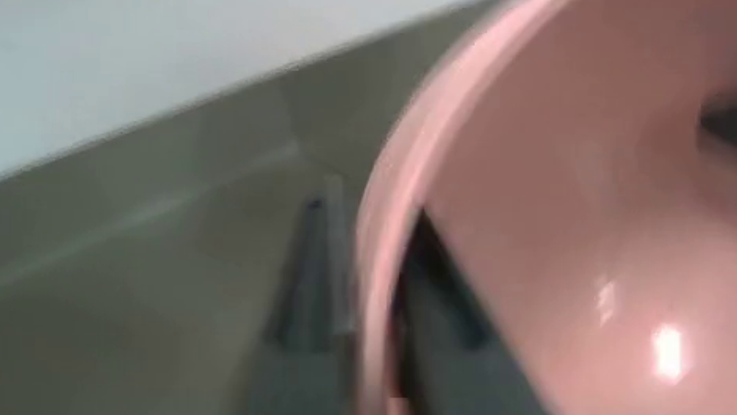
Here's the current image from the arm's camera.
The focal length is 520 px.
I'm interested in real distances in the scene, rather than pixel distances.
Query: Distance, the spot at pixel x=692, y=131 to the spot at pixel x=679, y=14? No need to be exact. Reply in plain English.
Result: In the real scene, the spot at pixel x=692, y=131 and the spot at pixel x=679, y=14 are separated by 4 centimetres, point to point.
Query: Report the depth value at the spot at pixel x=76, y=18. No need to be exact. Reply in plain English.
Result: The spot at pixel x=76, y=18 is at a depth of 11 centimetres.
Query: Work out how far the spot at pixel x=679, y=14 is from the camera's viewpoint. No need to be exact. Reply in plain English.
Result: The camera sees the spot at pixel x=679, y=14 at a depth of 12 centimetres.
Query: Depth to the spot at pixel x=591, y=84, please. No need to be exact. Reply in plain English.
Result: The spot at pixel x=591, y=84 is at a depth of 13 centimetres.
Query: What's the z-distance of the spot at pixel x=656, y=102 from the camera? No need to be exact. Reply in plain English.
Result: The camera's distance to the spot at pixel x=656, y=102 comes out to 14 centimetres.
